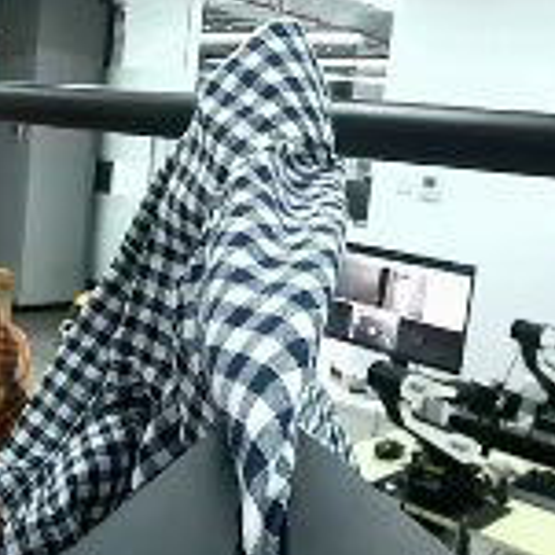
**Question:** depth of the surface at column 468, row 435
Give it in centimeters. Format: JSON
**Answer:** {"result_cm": 204.4}

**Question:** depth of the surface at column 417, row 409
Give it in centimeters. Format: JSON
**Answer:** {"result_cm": 199.9}

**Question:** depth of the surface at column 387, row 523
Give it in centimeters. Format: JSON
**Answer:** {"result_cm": 12.0}

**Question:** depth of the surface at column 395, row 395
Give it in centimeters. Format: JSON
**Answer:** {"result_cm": 195.5}

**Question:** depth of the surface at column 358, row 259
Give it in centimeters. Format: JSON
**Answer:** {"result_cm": 448.8}

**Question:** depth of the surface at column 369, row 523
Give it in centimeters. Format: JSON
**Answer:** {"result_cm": 12.1}

